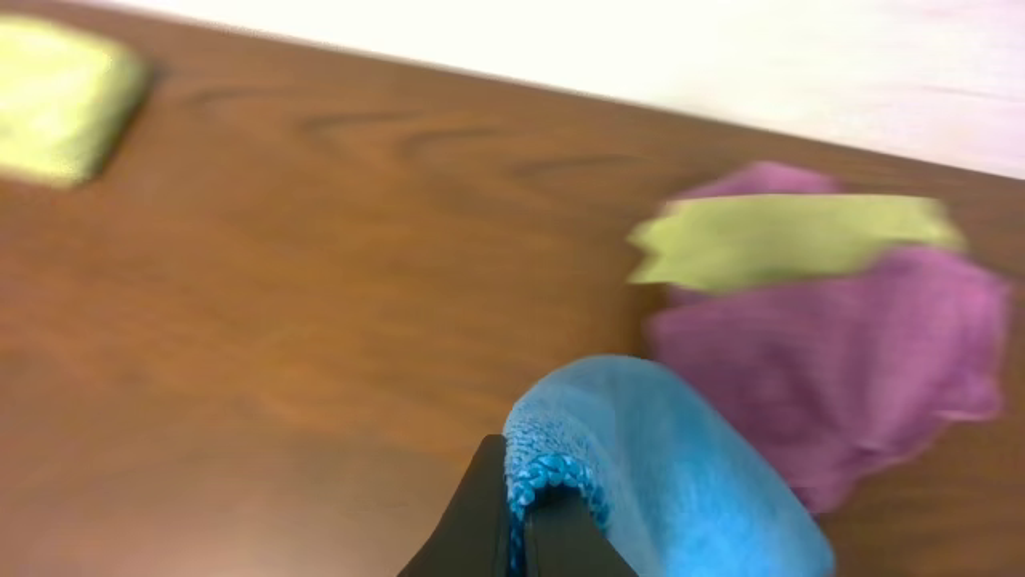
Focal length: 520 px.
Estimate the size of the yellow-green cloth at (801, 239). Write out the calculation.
Physical span: about 27.2 cm
Edges: (645, 250), (957, 229)
Apparent span = sqrt((957 - 645)^2 + (250 - 229)^2) = 313 px
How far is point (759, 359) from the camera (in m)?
0.35
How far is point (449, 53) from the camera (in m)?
0.50
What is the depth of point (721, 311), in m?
0.36
